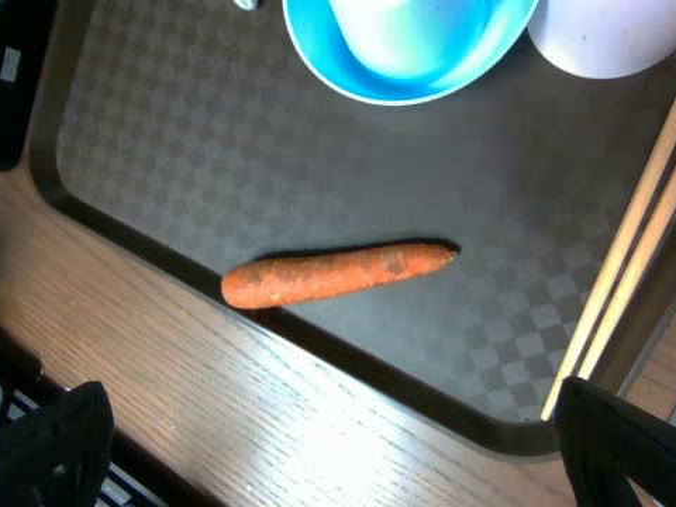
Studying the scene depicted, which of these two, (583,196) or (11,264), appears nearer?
(583,196)

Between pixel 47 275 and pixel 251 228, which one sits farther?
pixel 47 275

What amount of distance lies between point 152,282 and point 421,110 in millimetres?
213

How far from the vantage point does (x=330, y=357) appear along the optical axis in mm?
276

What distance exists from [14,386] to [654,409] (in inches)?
16.48

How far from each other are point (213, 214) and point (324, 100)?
4.01 inches

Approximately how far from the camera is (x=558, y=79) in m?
0.232

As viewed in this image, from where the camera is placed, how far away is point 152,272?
1.041 ft

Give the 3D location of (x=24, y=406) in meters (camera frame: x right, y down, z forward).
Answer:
(-0.239, 0.117, 0.338)

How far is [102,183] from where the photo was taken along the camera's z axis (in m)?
0.322

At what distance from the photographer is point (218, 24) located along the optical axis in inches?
11.20

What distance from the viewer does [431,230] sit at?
0.256m

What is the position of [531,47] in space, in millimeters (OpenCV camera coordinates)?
(99, -105, 235)

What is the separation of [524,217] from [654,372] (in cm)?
9.9

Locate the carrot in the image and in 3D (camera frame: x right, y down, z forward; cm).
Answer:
(341, 272), at (0.2, 1.0, 25.1)

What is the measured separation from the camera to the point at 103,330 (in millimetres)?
335

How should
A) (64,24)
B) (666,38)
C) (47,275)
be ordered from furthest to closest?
1. (47,275)
2. (64,24)
3. (666,38)

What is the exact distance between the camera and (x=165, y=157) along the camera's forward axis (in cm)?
30.4
